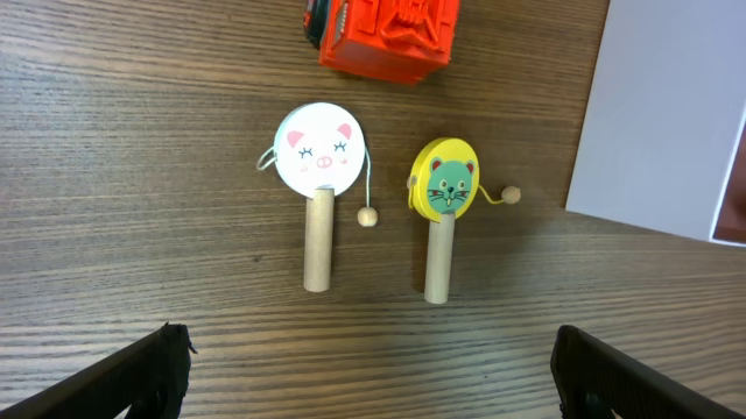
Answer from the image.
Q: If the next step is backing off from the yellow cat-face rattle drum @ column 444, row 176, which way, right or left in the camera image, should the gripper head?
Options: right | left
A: left
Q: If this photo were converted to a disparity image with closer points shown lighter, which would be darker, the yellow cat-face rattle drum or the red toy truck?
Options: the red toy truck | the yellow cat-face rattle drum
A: the yellow cat-face rattle drum
